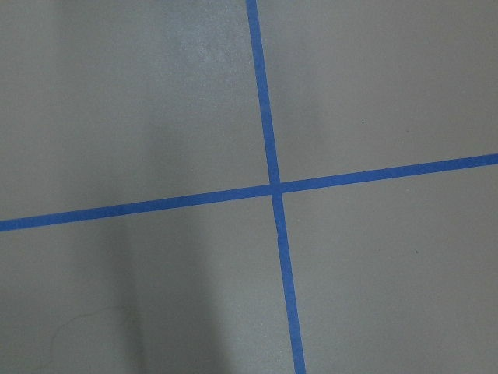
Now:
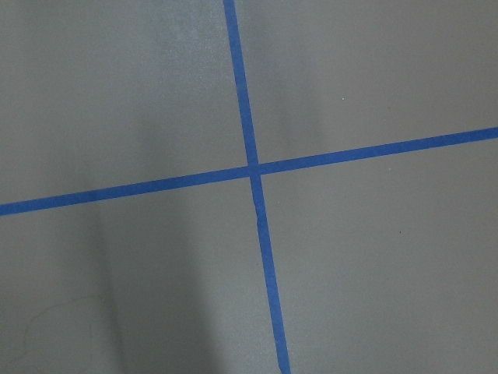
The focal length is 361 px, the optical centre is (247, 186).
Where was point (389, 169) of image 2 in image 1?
[406, 190]
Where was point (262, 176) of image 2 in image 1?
[284, 194]
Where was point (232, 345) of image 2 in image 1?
[251, 359]
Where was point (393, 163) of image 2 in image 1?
[410, 184]
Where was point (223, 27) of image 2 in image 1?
[249, 51]
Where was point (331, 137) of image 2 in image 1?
[350, 158]
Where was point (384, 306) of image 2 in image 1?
[399, 324]
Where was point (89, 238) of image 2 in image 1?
[116, 251]
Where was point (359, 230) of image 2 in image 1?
[376, 249]
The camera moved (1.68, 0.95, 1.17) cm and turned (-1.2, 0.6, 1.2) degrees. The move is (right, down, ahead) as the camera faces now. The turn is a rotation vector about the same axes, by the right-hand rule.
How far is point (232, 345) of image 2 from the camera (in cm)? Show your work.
In image 1: (251, 359)
Lens distortion: small
With the camera's turn undone = (251, 359) rotated by (1.2, -0.6, -1.2) degrees = (251, 350)
Disparity in x = 251 - 232 = 19 px
Pixels from centre = 251 - 247 = 4 px
Depth = (focal length * move right - pixels from centre * move ahead) / disparity = (361 * 1.68 - 4 * 1.17) / 19 = (606.48 - 4.68) / 19 = 601.8 / 19 = 31.7 cm
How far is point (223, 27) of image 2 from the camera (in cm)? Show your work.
In image 1: (249, 51)
Lens distortion: small
With the camera's turn undone = (249, 51) rotated by (1.2, -0.6, -1.2) degrees = (242, 42)
Disparity in x = 242 - 223 = 19 px
Pixels from centre = 242 - 247 = -5 px
Depth = (focal length * move right - pixels from centre * move ahead) / disparity = (361 * 1.68 - (-5) * 1.17) / 19 = (606.48 - (-5.85)) / 19 = 612.33 / 19 = 32.2 cm
